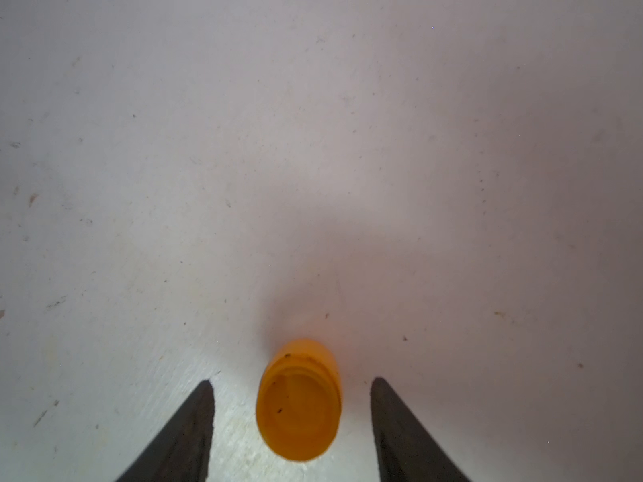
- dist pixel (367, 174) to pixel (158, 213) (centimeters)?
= 10.8
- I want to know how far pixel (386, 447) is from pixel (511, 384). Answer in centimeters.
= 7.3
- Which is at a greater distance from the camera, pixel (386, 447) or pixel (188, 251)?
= pixel (188, 251)
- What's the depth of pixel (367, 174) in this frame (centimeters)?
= 13.4
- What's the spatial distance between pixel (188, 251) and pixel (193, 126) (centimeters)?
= 6.2
